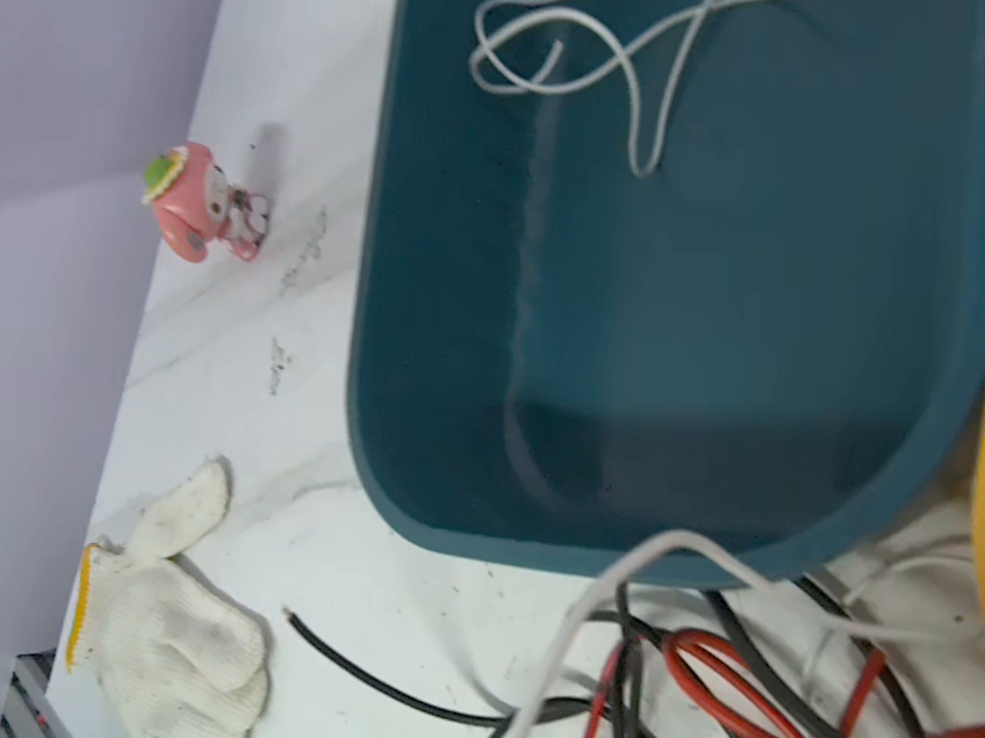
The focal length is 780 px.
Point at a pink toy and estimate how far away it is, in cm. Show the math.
Pixel: (201, 210)
Edge pixels: (171, 248), (226, 181)
Apparent span = √((226 − 171)² + (248 − 181)²) = 87 px
True span ≈ 4.1 cm
Distance from the camera = focal length × true span ÷ apparent span = 780 × 4.1 ÷ 87 = 36.8 cm
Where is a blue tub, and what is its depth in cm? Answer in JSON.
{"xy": [697, 345], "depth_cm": 22.5}
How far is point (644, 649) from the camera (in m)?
0.223
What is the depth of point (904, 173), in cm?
19.3
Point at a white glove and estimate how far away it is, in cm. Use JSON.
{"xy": [171, 650], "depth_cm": 37.9}
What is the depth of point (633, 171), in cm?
25.0
